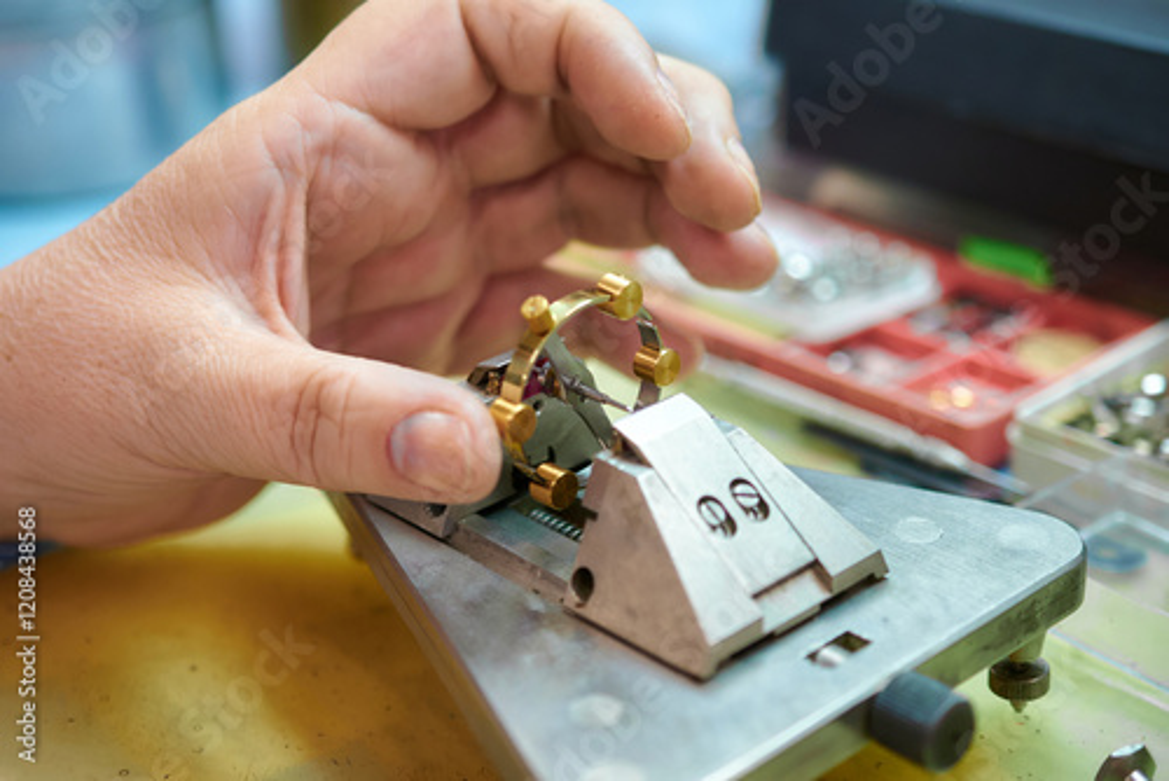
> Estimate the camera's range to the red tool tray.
554 mm.
